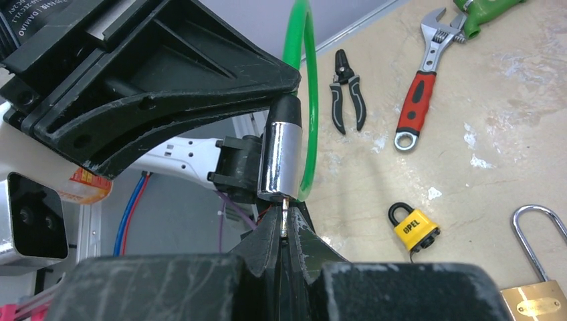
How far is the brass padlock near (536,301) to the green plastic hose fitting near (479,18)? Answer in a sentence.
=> The brass padlock near (536,301) and the green plastic hose fitting near (479,18) sit about 15.2 in from each other.
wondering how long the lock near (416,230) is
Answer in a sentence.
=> The longest visible dimension of the lock near (416,230) is 2.6 in.
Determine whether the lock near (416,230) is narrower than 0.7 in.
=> no
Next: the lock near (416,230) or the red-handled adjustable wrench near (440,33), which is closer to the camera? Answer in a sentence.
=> Between the lock near (416,230) and the red-handled adjustable wrench near (440,33), the one more in the foreground is the lock.
